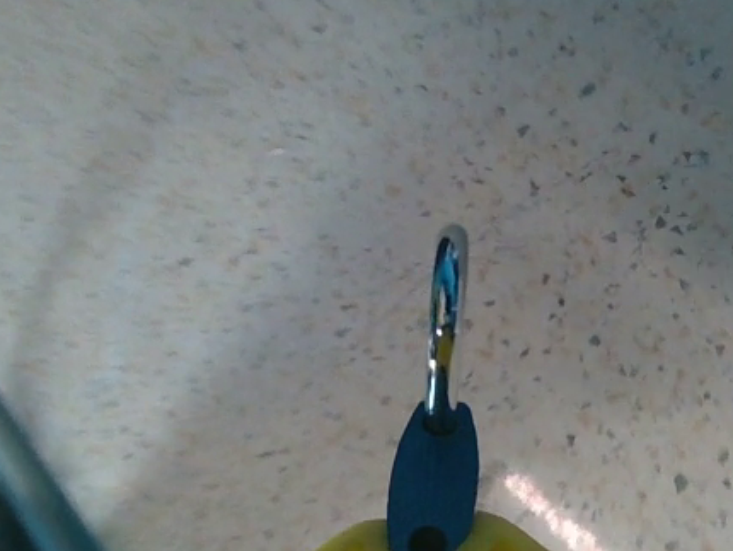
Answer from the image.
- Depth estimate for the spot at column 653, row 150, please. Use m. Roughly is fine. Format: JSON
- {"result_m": 0.15}
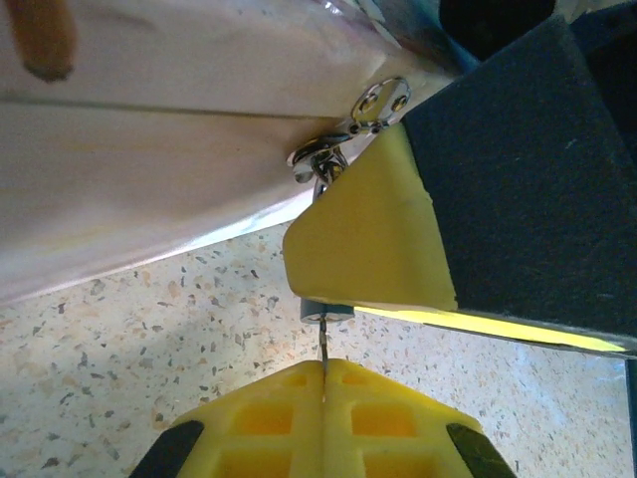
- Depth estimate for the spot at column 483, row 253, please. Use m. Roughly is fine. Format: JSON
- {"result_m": 0.07}
